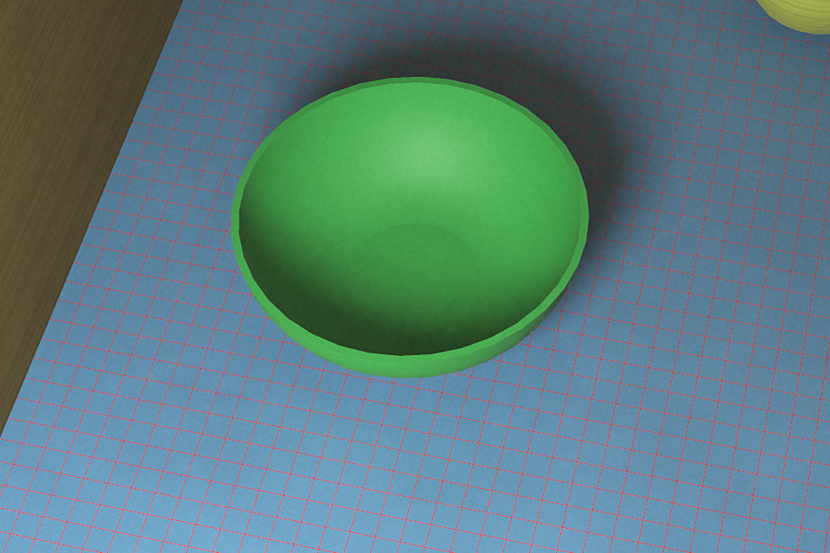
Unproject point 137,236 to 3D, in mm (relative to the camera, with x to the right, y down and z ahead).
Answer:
(-113, -16, 827)

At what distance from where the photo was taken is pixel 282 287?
78.8cm

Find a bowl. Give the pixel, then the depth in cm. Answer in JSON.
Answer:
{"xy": [410, 225], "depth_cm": 82.0}

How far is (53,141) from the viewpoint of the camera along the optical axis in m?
0.774

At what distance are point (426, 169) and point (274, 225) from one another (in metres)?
0.069

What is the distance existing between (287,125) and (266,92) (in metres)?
0.076

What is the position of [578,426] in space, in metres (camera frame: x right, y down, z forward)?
(0.062, 0.057, 0.767)

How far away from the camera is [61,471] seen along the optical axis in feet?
2.507

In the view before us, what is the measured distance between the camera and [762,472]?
2.469 feet

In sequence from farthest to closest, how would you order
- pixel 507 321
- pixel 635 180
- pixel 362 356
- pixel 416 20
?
pixel 416 20 > pixel 635 180 > pixel 507 321 > pixel 362 356

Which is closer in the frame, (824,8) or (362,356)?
(362,356)

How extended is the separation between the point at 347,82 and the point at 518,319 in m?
0.152

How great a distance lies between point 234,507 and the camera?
0.752 metres

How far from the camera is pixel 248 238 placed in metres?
0.781

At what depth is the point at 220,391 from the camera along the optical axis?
30.78 inches

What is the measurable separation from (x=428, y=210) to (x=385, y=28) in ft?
0.348

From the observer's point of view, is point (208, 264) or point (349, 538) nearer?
point (349, 538)

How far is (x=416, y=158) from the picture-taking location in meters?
0.825
